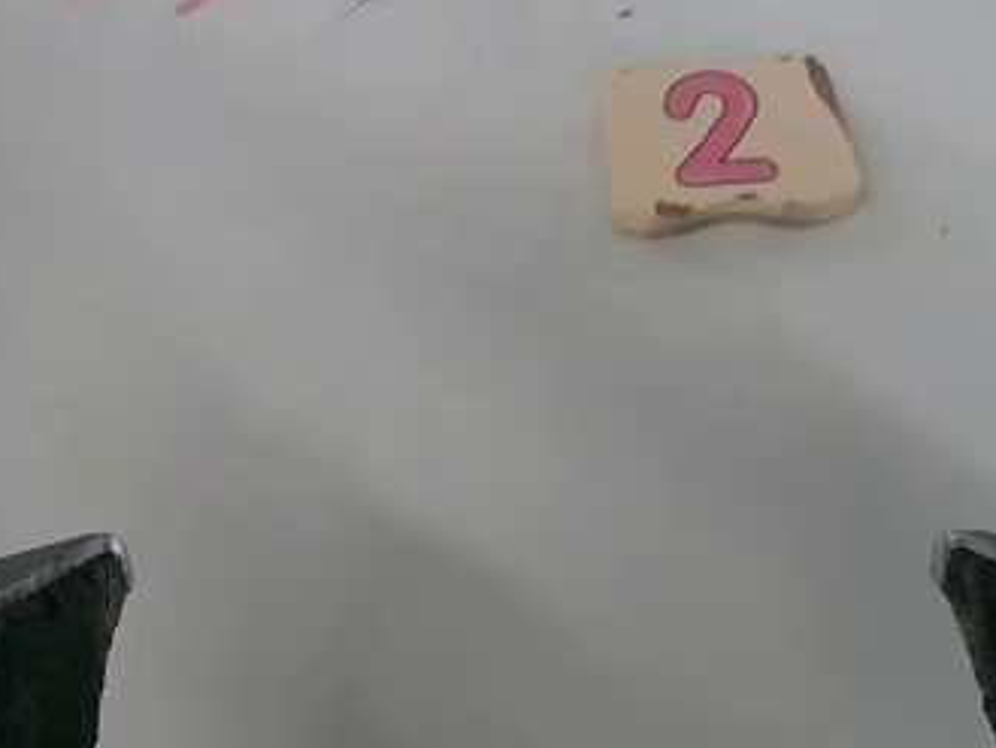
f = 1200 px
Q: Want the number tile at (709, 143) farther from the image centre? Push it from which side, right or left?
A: Left
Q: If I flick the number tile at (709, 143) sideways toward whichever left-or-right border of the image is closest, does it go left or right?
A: Right
